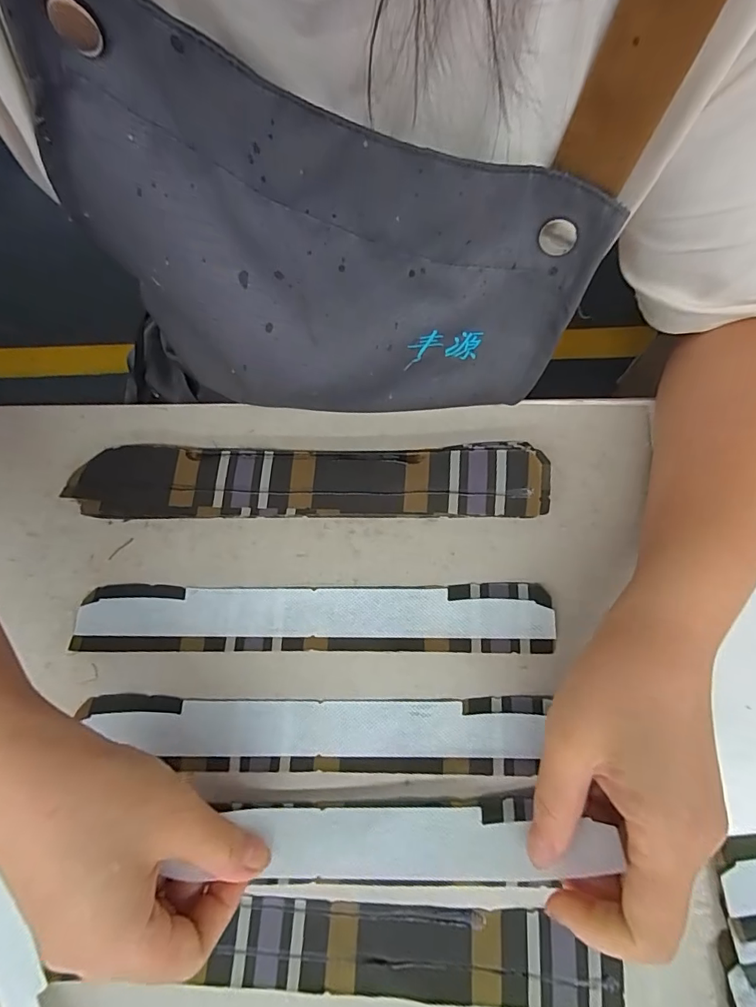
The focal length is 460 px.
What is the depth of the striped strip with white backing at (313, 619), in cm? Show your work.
Endpoints: (75, 619), (555, 619)
True span: about 26.7 cm
Span in pixels = 555 - 75 = 480 px
Distance from the camera = focal length * true span / span in pixels = 460 * 26.7 / 480 = 25.6 cm
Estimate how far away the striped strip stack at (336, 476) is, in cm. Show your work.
Endpoints: (68, 482), (549, 482)
True span: about 28.6 cm
Span in pixels = 549 - 68 = 481 px
Distance from the camera = focal length * true span / span in pixels = 460 * 28.6 / 481 = 27.4 cm
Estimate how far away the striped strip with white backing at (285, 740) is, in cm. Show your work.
Endpoints: (87, 725), (545, 731)
True span: about 24.0 cm
Span in pixels = sqrt((545 - 87)^2 + (731 - 725)^2) = 458 px
Distance from the camera = focal length * true span / span in pixels = 460 * 24.0 / 458 = 24.1 cm
